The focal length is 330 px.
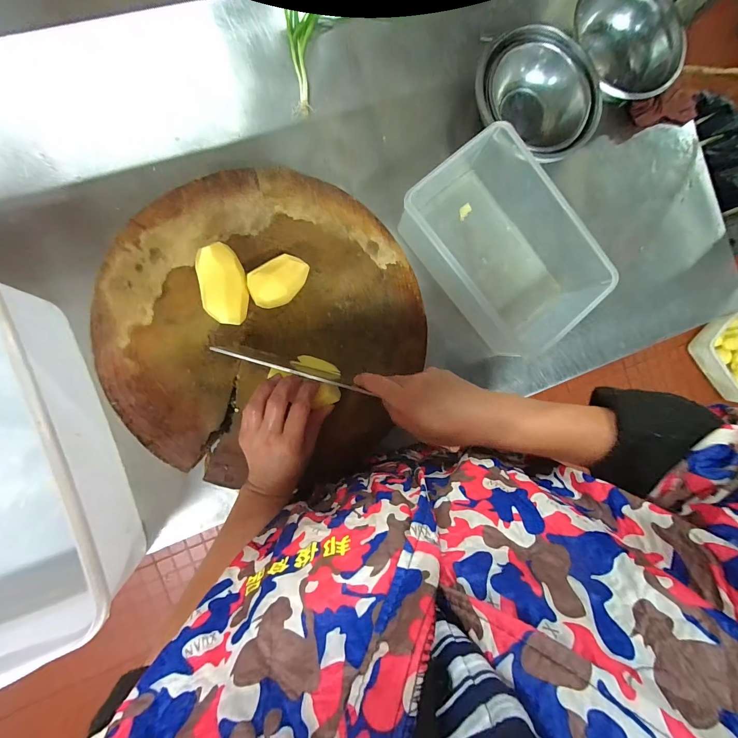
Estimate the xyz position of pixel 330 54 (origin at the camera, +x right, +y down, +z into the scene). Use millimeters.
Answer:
(-62, -510, 542)

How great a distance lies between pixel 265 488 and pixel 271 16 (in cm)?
71.3

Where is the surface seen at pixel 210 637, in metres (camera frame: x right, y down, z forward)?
(-0.098, 0.166, 0.206)

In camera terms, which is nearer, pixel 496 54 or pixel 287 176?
pixel 287 176

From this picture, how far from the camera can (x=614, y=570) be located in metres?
0.180

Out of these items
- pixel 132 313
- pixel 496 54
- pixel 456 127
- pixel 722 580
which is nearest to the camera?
pixel 722 580

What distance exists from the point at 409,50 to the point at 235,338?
1.912 feet

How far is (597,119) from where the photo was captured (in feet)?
1.774

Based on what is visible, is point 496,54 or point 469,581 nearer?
point 469,581

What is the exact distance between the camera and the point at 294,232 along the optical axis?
0.432 metres

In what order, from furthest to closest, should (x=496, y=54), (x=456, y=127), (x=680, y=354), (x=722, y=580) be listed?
(x=680, y=354) > (x=456, y=127) > (x=496, y=54) > (x=722, y=580)

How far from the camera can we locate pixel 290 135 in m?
0.533

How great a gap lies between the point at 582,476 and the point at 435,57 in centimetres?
70.3

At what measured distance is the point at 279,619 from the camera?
191mm

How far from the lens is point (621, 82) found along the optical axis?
630 millimetres

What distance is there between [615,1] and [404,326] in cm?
67.7

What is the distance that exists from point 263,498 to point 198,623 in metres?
0.158

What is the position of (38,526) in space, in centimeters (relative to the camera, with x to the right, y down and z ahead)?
(-46.1, 21.9, 46.6)

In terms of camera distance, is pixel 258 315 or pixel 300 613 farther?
pixel 258 315

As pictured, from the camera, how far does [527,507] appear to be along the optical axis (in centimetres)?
23.1

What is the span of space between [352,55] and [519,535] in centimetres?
72.2

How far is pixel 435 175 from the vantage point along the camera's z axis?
46.4cm

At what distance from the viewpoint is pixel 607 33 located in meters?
0.623
